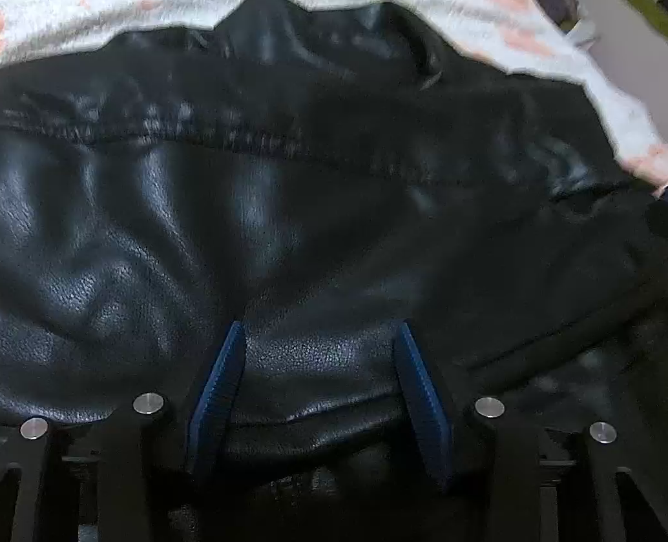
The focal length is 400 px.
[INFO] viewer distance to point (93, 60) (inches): 5.9
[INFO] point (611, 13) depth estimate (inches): 42.6
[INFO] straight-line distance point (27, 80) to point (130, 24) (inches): 5.0
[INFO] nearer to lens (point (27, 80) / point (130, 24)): point (27, 80)
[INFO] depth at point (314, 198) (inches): 5.9
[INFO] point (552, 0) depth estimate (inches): 40.5
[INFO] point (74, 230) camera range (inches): 4.6
